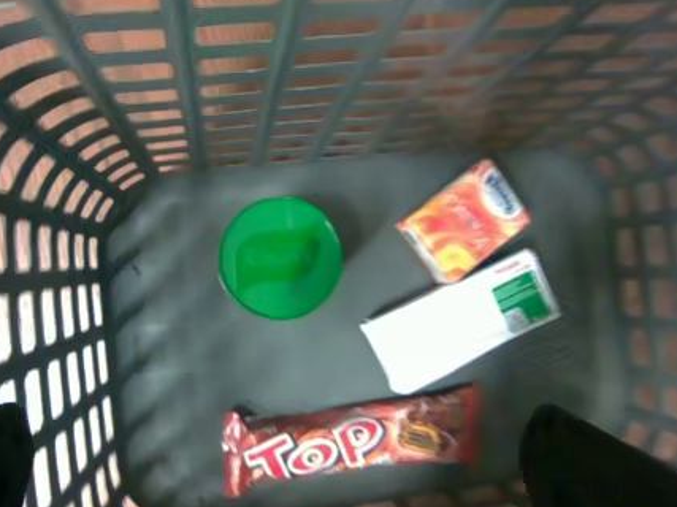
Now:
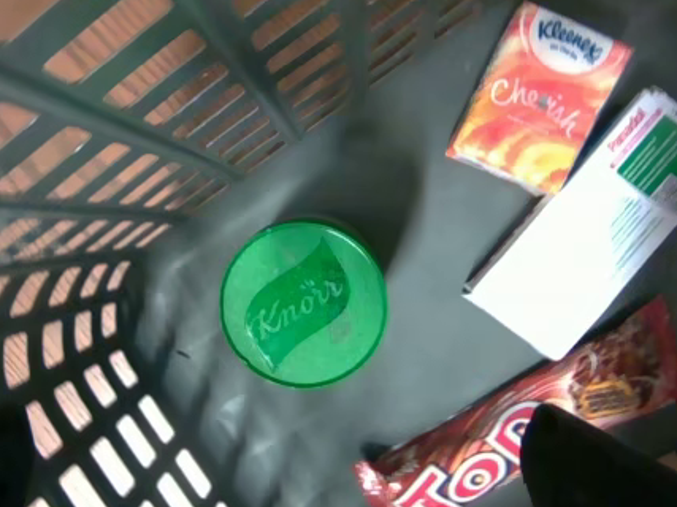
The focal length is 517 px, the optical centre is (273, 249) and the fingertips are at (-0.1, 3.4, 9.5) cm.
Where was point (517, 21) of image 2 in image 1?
[478, 166]
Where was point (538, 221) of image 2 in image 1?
[431, 297]
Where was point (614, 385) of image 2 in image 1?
[428, 432]
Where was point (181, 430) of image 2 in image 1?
[106, 325]
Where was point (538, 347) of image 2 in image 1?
[394, 381]
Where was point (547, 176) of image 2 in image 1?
[452, 269]
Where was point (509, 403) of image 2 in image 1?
[357, 414]
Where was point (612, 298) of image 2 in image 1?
[453, 369]
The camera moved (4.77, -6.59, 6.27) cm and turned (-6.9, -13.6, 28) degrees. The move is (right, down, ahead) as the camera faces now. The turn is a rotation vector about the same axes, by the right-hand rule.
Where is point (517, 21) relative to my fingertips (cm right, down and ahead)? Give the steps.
Match in image 1: (478, 166)
Lens distortion: small
With the camera's turn undone = (478, 166) rotated by (6.9, 13.6, -28) degrees = (551, -47)
Disparity in y = -47 - 21 = -68 px
Pixels from centre = -47 - 249 = -296 px
Depth = (focal length * move down - pixels from centre * move ahead) / disparity = (517 * (-6.59) - (-296) * 6.27) / (-68) = (-3407.03 - (-1855.92)) / (-68) = -1551.11 / (-68) = 22.8 cm
Right of the camera ~ 10.9 cm
Down from the camera ~ -10.2 cm
From the fingertips = (right, down, depth) - fingertips = (10.9, -10.2, 22.8) - (-0.1, 3.4, 9.5) = (11.0, -13.6, 13.3) cm
Would closing now pinch that exact spot? no
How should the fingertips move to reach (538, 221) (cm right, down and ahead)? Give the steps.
Match in image 1: (431, 297)
Lens distortion: small
With the camera's turn undone = (431, 297) rotated by (6.9, 13.6, -28) degrees = (564, 118)
Disparity in y = 118 - 221 = -103 px
Pixels from centre = 118 - 249 = -131 px
Depth = (focal length * move down - pixels from centre * move ahead) / disparity = (517 * (-6.59) - (-131) * 6.27) / (-103) = (-3407.03 - (-821.37)) / (-103) = -2585.66 / (-103) = 25.1 cm
Right of the camera = (x - centre x) * depth / focal length = (538 - 273) * 25.1 / 517 = 12.9 cm
Down from the camera = (y - centre y) * depth / focal length = (221 - 249) * 25.1 / 517 = -1.4 cm
From the fingertips = (right, down, depth) - fingertips = (12.9, -1.4, 25.1) - (-0.1, 3.4, 9.5) = (13.0, -4.8, 15.6) cm
Would closing now pinch that exact spot? no
